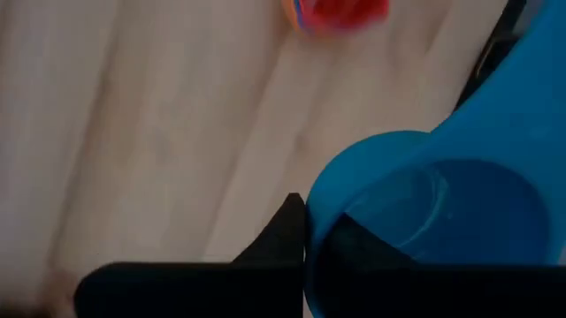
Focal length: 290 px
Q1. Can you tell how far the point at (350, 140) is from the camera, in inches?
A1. 11.7in

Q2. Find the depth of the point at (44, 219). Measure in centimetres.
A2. 26.8cm

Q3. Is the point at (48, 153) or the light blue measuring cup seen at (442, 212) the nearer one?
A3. the light blue measuring cup seen at (442, 212)

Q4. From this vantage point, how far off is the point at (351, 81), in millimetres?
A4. 282mm

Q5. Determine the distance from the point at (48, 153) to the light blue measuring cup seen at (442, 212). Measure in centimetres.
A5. 31.1cm

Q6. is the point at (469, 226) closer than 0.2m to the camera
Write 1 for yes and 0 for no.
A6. 1

